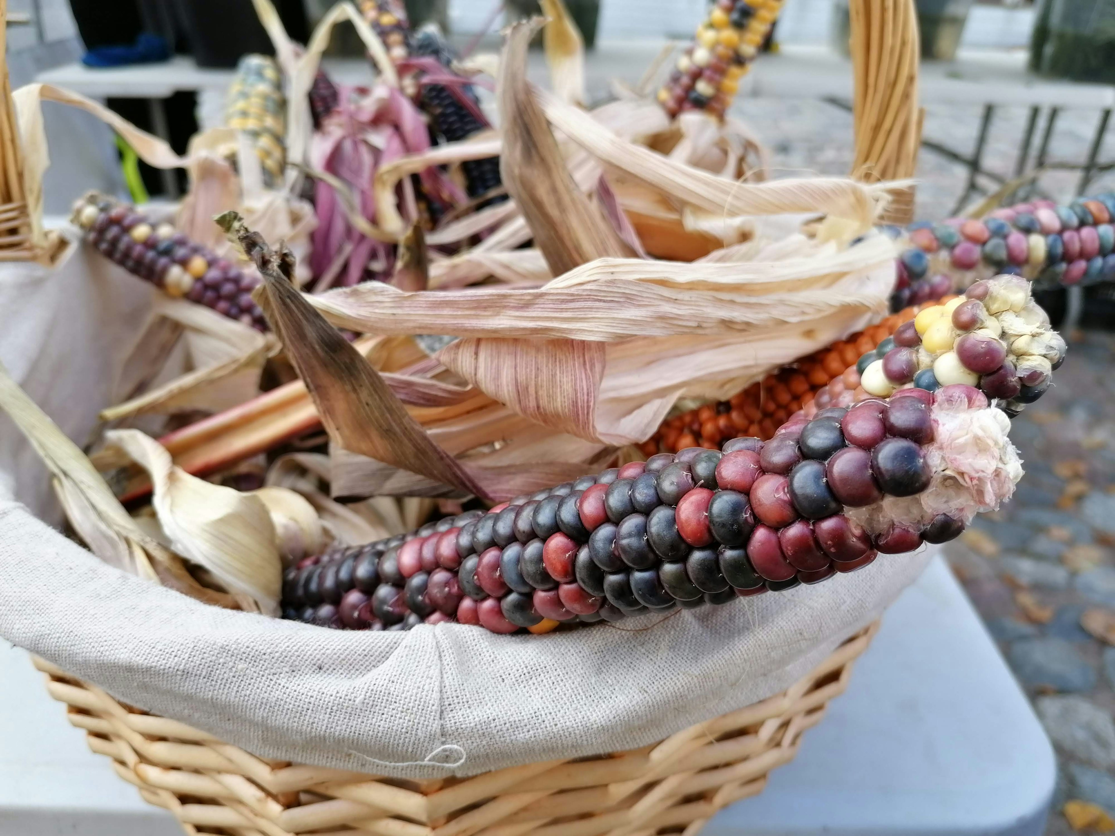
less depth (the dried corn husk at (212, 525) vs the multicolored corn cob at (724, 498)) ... The multicolored corn cob
